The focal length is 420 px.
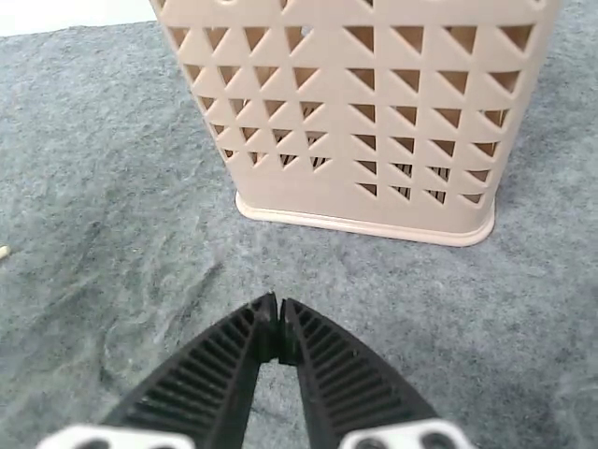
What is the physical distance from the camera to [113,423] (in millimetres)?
75

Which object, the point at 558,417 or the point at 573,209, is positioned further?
the point at 573,209

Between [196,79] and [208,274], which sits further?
[208,274]

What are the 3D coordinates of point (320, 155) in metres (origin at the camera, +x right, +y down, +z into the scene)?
(0.005, -0.031, 0.187)

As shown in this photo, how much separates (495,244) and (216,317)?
141 millimetres

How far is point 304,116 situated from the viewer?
0.171m

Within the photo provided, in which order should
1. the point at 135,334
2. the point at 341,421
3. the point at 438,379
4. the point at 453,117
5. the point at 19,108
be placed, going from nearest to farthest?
the point at 341,421
the point at 453,117
the point at 438,379
the point at 135,334
the point at 19,108

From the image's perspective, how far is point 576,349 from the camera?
0.174 m

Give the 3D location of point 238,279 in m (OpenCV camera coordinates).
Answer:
(-0.035, 0.027, 0.214)

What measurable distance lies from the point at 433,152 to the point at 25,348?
8.31 inches

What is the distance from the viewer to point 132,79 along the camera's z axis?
0.329 metres

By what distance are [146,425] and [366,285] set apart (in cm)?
14.0

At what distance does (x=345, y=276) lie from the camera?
208mm

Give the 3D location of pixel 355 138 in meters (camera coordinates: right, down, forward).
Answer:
(0.019, -0.036, 0.174)

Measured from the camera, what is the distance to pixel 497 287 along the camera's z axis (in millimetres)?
194

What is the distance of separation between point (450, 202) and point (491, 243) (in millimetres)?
36

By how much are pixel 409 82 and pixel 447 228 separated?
3.35 inches

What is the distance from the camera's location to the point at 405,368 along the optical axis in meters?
0.179

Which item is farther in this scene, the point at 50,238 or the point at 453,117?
the point at 50,238

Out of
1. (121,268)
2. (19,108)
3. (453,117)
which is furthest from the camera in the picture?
(19,108)

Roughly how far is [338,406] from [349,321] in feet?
0.367

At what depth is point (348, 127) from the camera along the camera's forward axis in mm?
170

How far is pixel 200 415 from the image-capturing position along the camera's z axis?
0.079 metres
